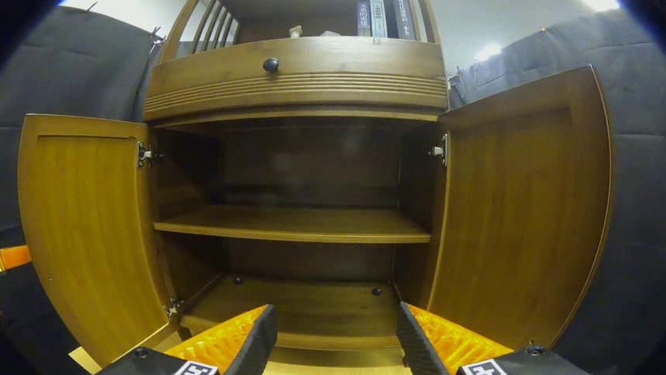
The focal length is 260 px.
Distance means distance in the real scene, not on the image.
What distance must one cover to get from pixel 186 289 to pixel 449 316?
1.919 feet

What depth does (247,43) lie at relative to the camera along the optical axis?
35.7 cm

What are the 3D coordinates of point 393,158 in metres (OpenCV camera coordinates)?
(0.177, -0.098, 0.709)

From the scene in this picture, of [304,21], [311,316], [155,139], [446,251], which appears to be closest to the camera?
[446,251]

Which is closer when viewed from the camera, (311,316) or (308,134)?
(311,316)

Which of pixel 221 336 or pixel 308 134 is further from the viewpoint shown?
pixel 308 134

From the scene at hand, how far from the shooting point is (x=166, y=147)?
1.462 ft

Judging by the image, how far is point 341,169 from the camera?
72.0 cm

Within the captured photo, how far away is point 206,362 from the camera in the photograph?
0.070 meters

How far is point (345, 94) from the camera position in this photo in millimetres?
357

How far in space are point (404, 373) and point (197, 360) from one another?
1.818ft

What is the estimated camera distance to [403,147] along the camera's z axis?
679 millimetres

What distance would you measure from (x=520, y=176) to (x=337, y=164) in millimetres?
562

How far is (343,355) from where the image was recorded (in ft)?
1.590

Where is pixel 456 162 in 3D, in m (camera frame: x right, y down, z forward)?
(0.171, -0.041, 0.318)

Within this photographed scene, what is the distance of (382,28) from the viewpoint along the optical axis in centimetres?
46.7

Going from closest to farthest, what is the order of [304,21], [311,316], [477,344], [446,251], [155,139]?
[477,344]
[446,251]
[155,139]
[311,316]
[304,21]

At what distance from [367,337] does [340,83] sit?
0.562 m

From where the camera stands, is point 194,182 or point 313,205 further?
point 313,205

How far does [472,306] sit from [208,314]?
0.576 meters

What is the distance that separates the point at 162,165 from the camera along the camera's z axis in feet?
1.421

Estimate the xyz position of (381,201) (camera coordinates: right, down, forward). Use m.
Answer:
(0.143, 0.047, 0.724)

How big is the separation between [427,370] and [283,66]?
440 millimetres
